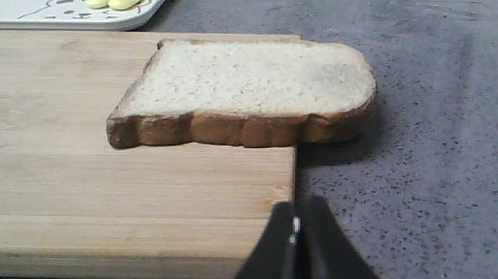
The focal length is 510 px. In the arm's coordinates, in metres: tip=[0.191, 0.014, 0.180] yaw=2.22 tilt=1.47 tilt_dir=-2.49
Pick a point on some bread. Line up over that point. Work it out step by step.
Bread: pixel (247, 92)
Spot straight below the gripper: below the picture
Gap right in the picture ≈ -0.032 m
Gap up in the picture ≈ 0.161 m
Picture right, in the arm's axes = (cos(yaw), sin(yaw)) = (cos(2.22), sin(2.22)) = (-0.605, 0.797)
Picture up, in the arm's axes = (-sin(yaw), cos(yaw)) = (-0.797, -0.605)
Move = gap right · picture right + gap up · picture up = -0.032 · (-0.605, 0.797) + 0.161 · (-0.797, -0.605) = (-0.109, -0.123) m
Target = tip + move = (0.191, 0.014) + (-0.109, -0.123) = (0.082, -0.109) m
Distance to move = √((-0.109)² + (-0.123)²) = 0.164 m
Lined up before moving (within 0.02 m)? 0.164 ≥ 0.02, so no
